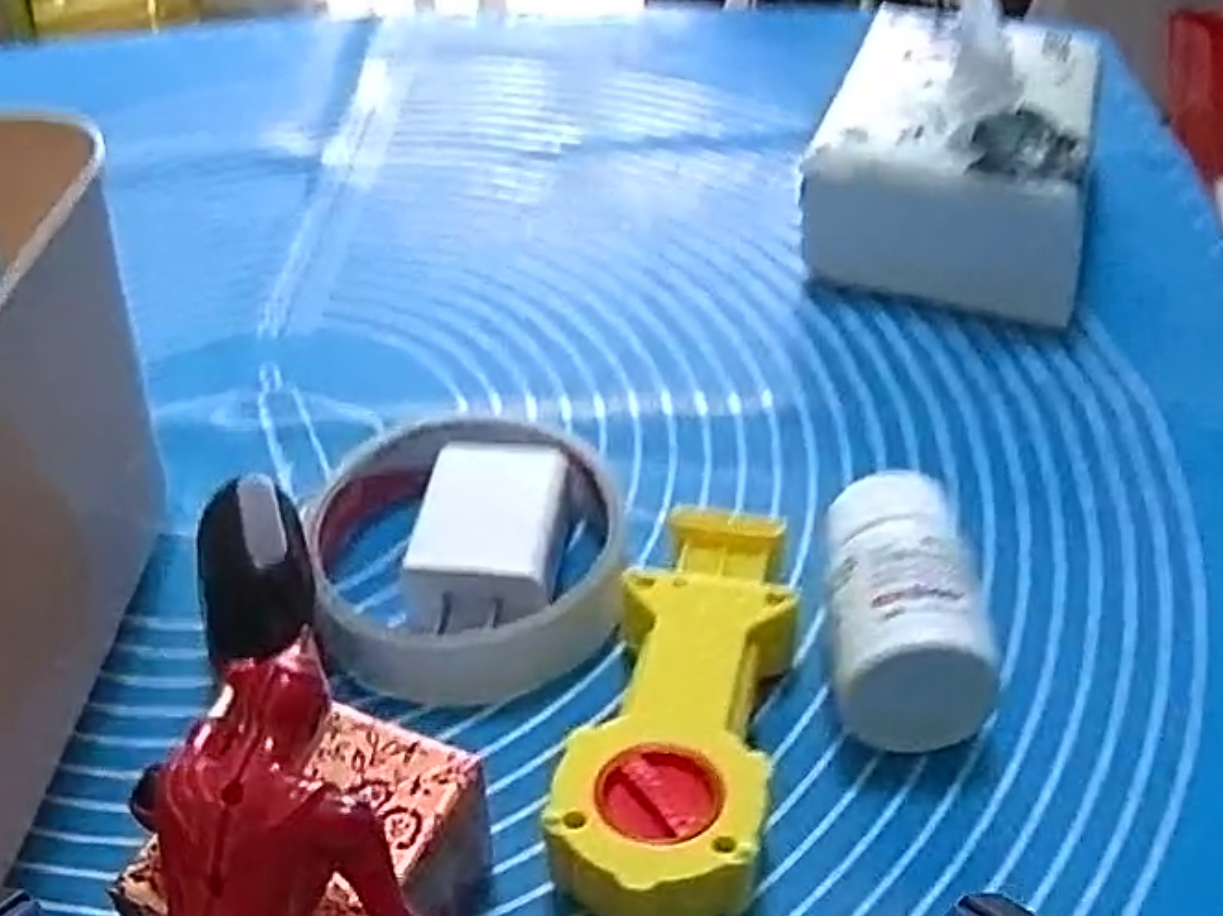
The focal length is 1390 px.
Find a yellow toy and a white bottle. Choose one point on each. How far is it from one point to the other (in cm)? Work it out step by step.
Yellow toy: at (680, 715), depth: about 29.1 cm
White bottle: at (911, 591), depth: about 29.2 cm
Offset in the image plane: about 5.7 cm
Depth offset = 29.2 - 29.1 = 0.1 cm
Straight-line distance = sqrt(offset in the image plane^2 + depth offset^2) = sqrt(5.7^2 + 0.1^2) = 5.7 cm
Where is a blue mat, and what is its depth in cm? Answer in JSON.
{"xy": [671, 176], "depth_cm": 50.0}
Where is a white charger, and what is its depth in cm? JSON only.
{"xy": [505, 536], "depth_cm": 33.7}
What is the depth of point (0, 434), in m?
0.265
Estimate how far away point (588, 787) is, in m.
0.279
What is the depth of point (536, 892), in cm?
29.0
